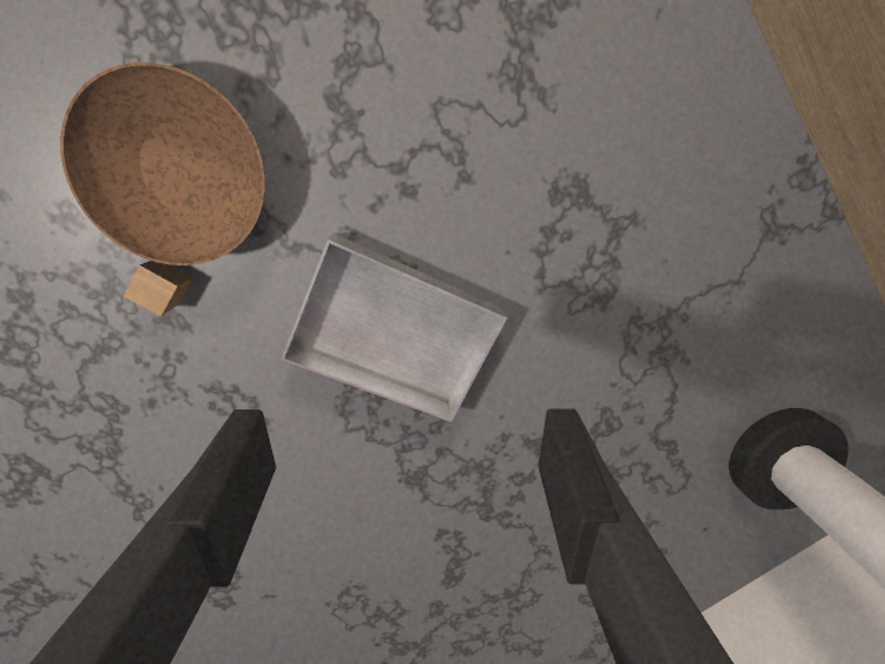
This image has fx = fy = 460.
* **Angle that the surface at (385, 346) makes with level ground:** 0°
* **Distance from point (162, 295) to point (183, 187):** 66 mm
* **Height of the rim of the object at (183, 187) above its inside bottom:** 28 mm
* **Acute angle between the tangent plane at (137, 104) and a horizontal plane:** 43°
